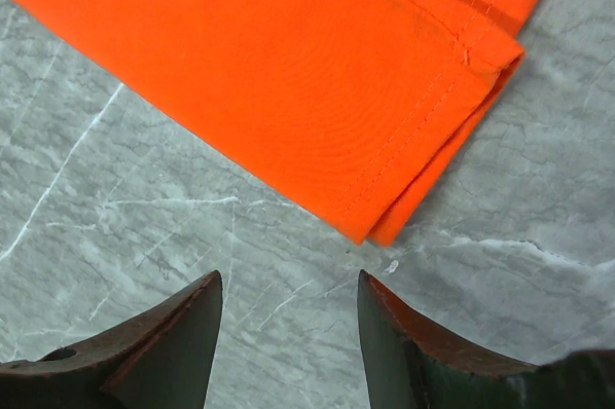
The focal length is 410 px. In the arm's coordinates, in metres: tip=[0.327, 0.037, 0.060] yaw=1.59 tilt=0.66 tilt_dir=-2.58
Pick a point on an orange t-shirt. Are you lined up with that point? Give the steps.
Orange t-shirt: at (346, 95)
Spot straight below the gripper: (330, 241)
Offset right in the picture ~ 0.008 m
Offset up in the picture ~ 0.065 m
Picture right, in the arm's axes = (cos(yaw), sin(yaw)) = (cos(1.59), sin(1.59)) = (-0.019, 1.000)
Picture up, in the arm's axes = (-sin(yaw), cos(yaw)) = (-1.000, -0.019)
Move = offset right * picture right + offset up * picture up = 0.008 * (-0.019, 1.000) + 0.065 * (-1.000, -0.019) = (-0.065, 0.007) m
Goal = tip + move = (0.327, 0.037) + (-0.065, 0.007) = (0.262, 0.044) m
Length of the move = sqrt((-0.065)**2 + 0.007**2) = 0.065 m
Lined up (within 0.02 m)? 0.065 >= 0.02, so no
